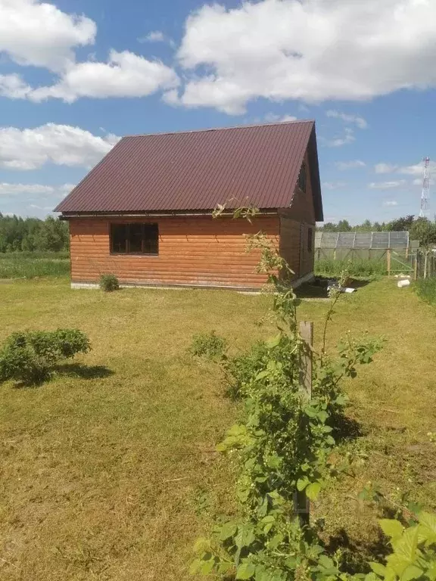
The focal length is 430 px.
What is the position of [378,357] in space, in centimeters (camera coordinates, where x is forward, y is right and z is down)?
(824, 305, 127)

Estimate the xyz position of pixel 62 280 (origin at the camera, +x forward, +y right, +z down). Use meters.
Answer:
(21.02, -7.53, -0.49)

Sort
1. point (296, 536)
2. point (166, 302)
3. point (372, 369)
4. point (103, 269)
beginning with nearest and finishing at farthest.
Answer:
point (296, 536) → point (372, 369) → point (166, 302) → point (103, 269)

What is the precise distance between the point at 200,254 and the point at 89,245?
4.68 m

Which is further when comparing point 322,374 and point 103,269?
point 103,269

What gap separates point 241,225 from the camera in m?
14.9

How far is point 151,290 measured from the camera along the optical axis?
1585 cm

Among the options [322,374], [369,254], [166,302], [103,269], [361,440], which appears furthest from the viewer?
[369,254]

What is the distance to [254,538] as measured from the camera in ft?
7.54

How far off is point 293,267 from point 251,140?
5.64m

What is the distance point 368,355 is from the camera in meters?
3.23

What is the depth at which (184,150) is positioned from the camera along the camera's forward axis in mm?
18844

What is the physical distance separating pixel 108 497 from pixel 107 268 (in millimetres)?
13671

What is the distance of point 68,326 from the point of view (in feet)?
35.6

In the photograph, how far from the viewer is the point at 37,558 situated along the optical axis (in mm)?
3182

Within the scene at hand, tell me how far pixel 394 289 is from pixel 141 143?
42.6 feet

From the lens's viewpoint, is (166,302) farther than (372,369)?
Yes

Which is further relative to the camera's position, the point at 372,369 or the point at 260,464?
the point at 372,369

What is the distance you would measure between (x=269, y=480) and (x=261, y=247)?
4.68 feet

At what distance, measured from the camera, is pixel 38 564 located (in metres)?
3.13

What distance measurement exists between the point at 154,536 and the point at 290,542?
5.14ft

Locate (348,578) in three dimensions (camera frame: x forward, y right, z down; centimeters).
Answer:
(204, 61, 135)

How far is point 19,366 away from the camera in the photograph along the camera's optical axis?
6.36 metres
